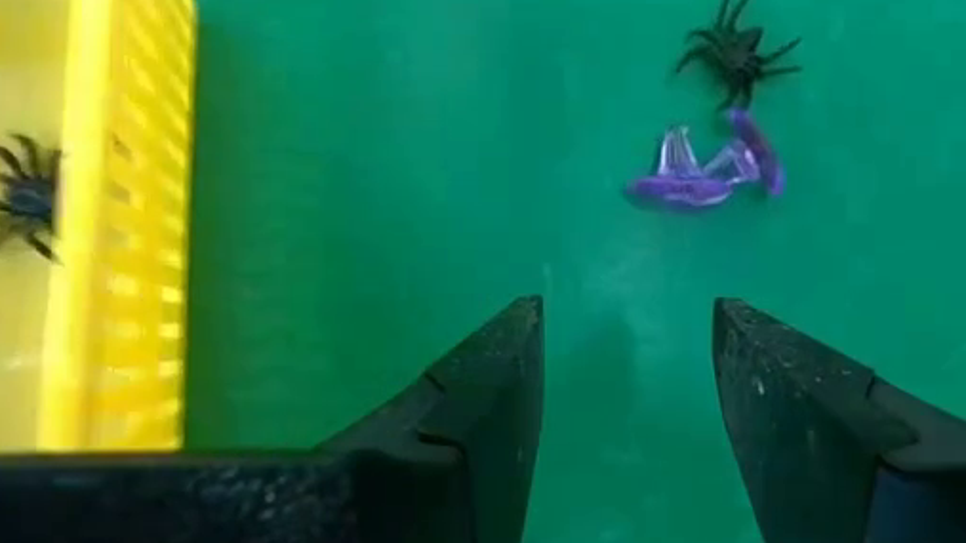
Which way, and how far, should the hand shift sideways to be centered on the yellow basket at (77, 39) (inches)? 3.1 inches to the left
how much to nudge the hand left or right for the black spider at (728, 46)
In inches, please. 1.2 inches to the right
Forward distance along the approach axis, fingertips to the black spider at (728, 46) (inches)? 2.8 inches
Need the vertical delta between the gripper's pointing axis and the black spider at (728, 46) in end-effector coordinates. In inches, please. 1.6 inches up
